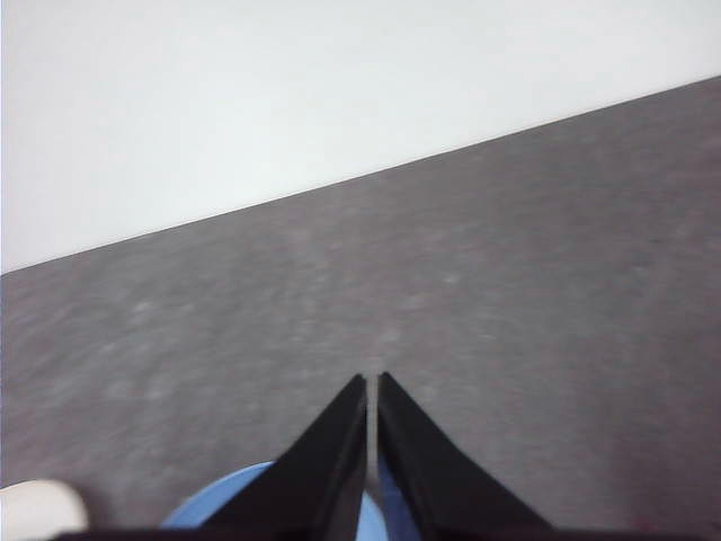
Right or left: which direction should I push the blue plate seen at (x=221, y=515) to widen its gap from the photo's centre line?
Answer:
left
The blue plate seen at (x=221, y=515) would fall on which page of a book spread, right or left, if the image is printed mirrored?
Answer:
right
